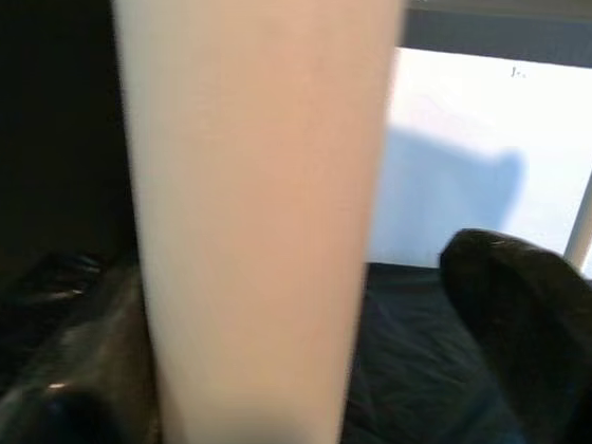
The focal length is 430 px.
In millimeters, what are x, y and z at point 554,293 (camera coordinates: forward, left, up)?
(66, -40, -11)

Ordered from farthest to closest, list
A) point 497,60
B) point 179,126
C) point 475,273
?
1. point 497,60
2. point 475,273
3. point 179,126

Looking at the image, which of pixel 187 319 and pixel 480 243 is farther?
pixel 480 243

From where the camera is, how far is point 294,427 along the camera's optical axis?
0.237 feet

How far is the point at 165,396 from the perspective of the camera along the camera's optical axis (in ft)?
0.235

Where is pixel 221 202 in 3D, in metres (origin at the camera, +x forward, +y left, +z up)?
(0.059, 0.010, 0.003)

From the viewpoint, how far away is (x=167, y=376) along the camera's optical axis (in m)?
0.070

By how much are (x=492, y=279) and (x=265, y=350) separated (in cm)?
4.5

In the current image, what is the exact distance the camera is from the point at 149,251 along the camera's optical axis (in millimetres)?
66

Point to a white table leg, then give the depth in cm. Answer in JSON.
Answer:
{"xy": [256, 220], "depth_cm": 5.9}

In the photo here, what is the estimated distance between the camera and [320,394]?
0.238ft

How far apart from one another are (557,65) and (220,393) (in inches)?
28.37

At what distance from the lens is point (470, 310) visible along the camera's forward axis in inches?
3.42

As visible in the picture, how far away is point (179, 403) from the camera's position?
70 mm

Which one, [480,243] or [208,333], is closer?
[208,333]

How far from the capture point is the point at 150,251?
2.58 inches

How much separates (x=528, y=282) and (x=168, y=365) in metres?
0.060

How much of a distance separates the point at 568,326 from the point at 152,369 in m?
0.065
